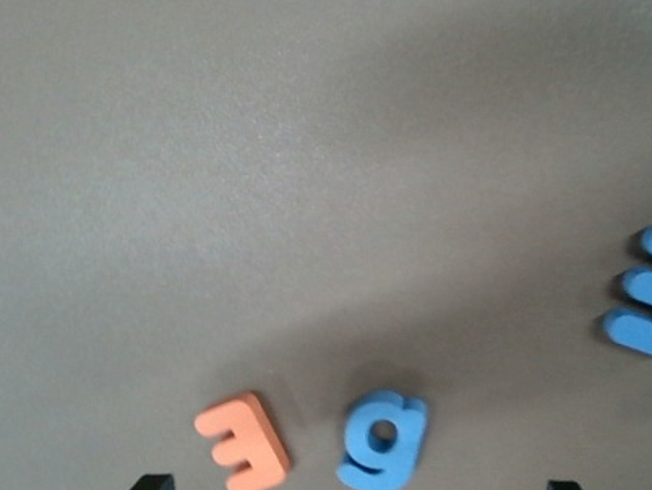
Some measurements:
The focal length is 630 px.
(1) Does point (524, 128) or point (133, 343) sit farther from the camera?
A: point (524, 128)
B: point (133, 343)
Solution: B
